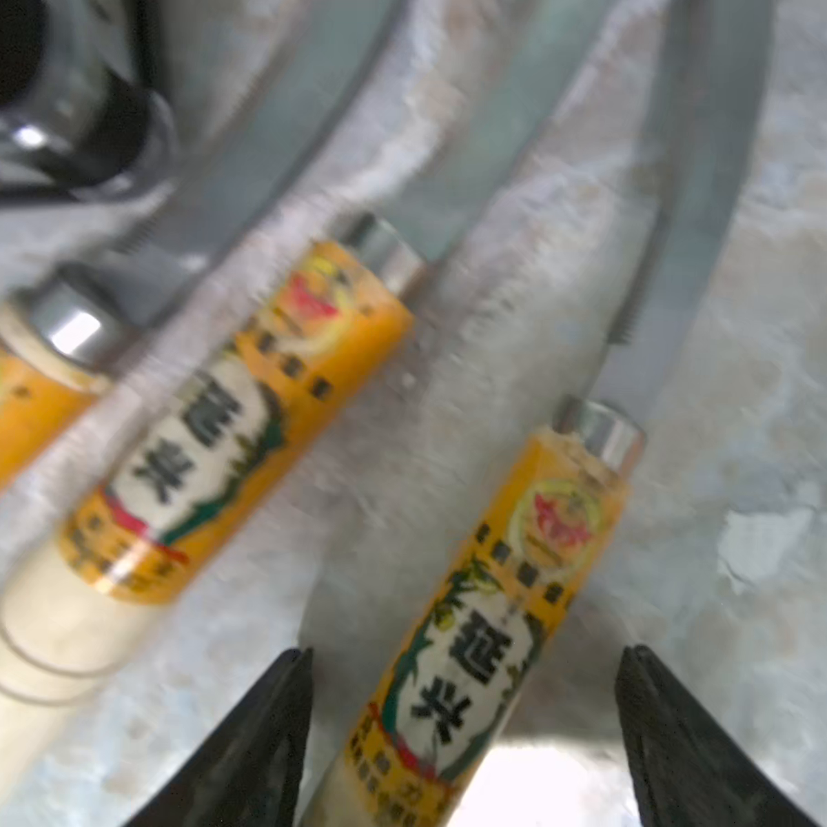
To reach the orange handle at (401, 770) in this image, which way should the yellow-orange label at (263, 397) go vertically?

down

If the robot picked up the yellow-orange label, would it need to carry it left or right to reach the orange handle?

right

